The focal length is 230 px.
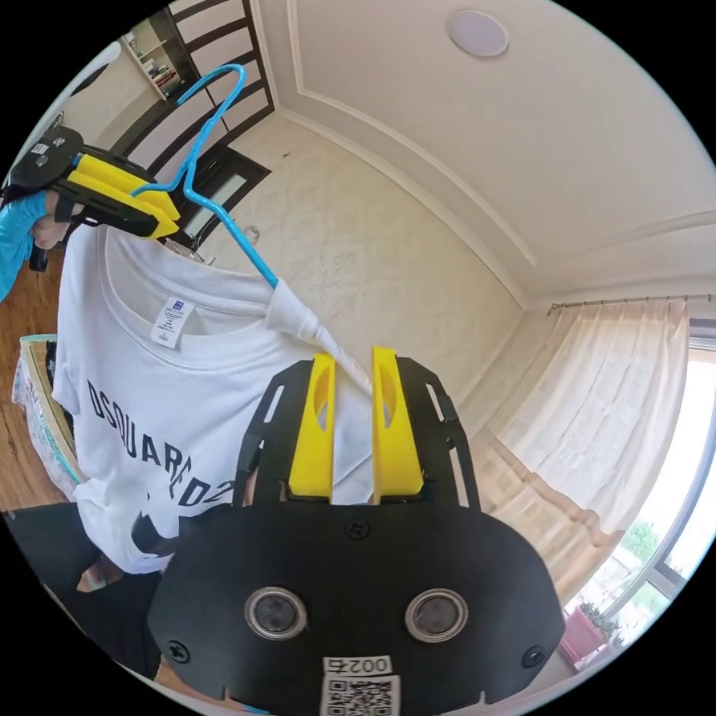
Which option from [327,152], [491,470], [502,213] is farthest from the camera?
[327,152]

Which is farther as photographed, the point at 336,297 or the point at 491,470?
the point at 336,297

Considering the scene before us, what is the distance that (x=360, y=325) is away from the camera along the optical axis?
2.712m

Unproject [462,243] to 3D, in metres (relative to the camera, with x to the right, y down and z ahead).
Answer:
(1.481, -1.608, 2.757)

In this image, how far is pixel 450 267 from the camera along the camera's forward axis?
2761 mm

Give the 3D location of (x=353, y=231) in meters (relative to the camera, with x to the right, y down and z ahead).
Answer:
(-0.056, -1.606, 2.621)

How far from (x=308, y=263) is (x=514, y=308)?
299.3 centimetres

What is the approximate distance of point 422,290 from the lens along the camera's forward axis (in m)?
2.746

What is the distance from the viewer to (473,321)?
2831 millimetres

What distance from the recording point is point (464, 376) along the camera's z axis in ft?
9.386

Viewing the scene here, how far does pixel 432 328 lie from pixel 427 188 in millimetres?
2001

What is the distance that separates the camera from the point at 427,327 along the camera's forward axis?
2.786 meters

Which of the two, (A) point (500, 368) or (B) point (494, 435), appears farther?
(A) point (500, 368)

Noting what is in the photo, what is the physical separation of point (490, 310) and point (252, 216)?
11.602ft

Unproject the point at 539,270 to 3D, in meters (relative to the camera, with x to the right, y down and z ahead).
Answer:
(2.366, -1.130, 2.239)

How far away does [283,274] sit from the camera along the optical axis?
2.502 m

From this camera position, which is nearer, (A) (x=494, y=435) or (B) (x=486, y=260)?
(A) (x=494, y=435)

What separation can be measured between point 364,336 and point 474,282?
5.729 ft

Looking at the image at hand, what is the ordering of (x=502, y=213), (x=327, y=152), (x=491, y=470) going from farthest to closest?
(x=327, y=152), (x=502, y=213), (x=491, y=470)

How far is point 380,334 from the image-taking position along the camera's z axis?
2.742 m

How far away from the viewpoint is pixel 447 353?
2.830 meters

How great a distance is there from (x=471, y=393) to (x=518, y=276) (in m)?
1.850

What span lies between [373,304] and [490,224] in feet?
6.251
